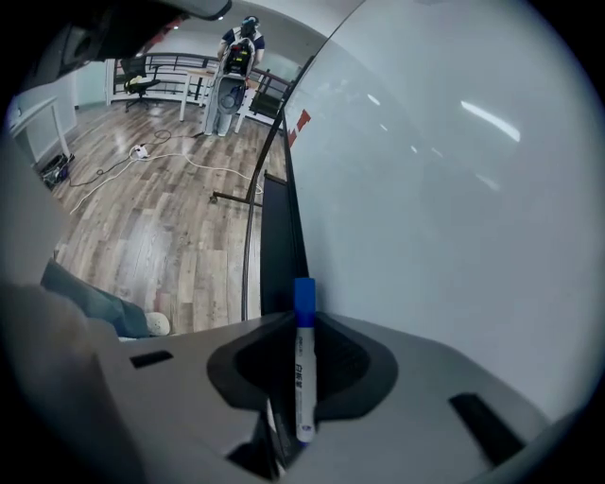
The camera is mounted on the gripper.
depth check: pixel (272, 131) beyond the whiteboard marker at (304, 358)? yes
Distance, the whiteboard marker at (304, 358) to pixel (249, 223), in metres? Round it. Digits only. 0.72
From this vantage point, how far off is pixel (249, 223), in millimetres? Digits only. 719
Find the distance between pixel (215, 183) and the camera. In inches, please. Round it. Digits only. 47
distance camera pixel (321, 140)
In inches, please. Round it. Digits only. 7
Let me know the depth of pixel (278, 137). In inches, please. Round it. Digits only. 100
